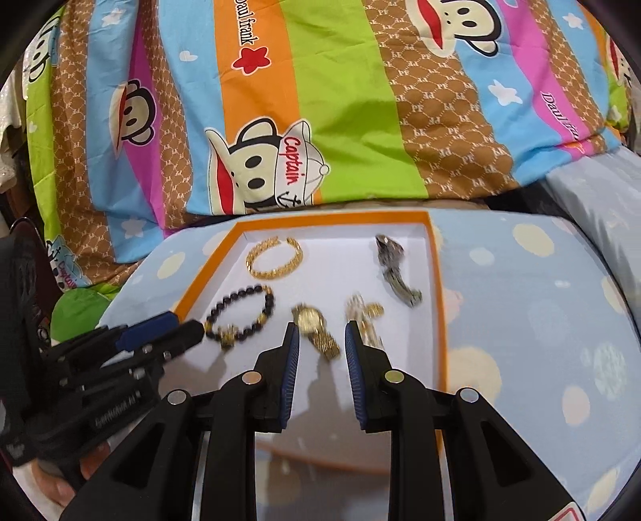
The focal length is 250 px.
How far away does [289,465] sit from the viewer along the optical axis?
11.2 centimetres

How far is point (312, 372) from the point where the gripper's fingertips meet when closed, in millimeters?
43

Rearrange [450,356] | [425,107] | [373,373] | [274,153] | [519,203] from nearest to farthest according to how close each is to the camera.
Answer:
1. [373,373]
2. [450,356]
3. [519,203]
4. [425,107]
5. [274,153]

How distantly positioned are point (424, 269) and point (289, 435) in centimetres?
16.2

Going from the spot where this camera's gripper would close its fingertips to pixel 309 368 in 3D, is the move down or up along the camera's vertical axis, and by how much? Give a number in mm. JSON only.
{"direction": "down", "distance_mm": 31}

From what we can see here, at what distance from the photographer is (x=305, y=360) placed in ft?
0.538

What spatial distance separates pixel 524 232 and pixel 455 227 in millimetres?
83

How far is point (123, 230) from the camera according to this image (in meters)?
0.444

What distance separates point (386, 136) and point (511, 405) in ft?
1.183

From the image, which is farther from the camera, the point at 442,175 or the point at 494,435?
the point at 442,175

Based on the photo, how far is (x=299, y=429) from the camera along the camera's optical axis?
129 mm

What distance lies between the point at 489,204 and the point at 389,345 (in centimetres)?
28.6

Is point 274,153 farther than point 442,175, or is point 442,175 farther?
point 274,153

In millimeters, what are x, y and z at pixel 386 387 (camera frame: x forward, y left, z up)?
(72, -21, -38)

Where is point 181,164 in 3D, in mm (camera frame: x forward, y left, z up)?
(428, 296, 220)

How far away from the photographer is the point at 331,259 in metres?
0.232

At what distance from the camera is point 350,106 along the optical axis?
1.007 feet

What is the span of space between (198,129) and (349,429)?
483mm

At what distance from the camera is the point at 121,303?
0.278m

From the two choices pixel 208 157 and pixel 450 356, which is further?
pixel 208 157

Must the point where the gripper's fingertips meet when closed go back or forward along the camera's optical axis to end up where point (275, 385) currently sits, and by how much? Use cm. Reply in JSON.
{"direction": "back", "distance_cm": 5.2}

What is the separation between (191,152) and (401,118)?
38.4 centimetres

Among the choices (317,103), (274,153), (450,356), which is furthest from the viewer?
(274,153)

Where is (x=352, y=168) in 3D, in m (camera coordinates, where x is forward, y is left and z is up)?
(0.349, -0.046, 0.152)

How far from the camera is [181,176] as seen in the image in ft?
1.397

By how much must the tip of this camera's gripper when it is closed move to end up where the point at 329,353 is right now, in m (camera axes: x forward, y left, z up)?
(0.034, -0.004, -0.021)

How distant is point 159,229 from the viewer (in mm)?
495
